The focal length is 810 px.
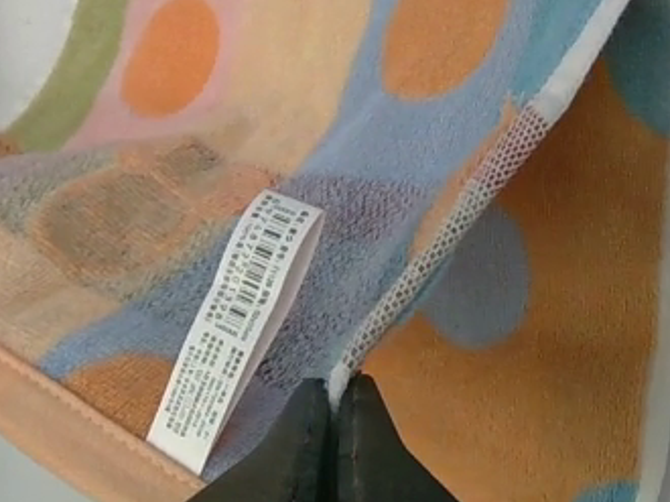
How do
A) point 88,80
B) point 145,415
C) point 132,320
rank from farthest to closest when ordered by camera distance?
point 88,80
point 132,320
point 145,415

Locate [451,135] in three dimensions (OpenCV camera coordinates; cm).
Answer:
(3.2, -3.1, 21.8)

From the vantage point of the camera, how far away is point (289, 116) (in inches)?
10.34

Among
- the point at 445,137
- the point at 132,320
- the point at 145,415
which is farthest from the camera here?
the point at 445,137

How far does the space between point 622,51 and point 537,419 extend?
0.331 ft

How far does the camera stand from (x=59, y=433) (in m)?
0.168

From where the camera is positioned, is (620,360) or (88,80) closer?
(620,360)

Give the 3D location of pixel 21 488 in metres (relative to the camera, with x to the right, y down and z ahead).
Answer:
(-0.175, 0.133, 0.448)

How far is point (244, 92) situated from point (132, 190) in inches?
2.26

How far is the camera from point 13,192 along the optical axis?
0.240 metres

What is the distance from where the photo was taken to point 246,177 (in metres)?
0.251

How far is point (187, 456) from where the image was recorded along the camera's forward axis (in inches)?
6.05

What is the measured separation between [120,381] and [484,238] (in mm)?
108

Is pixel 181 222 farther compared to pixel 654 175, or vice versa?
pixel 181 222

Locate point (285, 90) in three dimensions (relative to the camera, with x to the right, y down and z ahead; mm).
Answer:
(-16, -52, 267)

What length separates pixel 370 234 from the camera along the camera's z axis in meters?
0.214

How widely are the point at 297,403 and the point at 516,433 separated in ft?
0.399

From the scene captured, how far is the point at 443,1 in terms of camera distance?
224mm

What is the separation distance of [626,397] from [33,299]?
0.501 ft

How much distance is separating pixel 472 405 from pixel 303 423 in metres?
0.133

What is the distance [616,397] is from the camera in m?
0.206

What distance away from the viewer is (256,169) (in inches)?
10.00
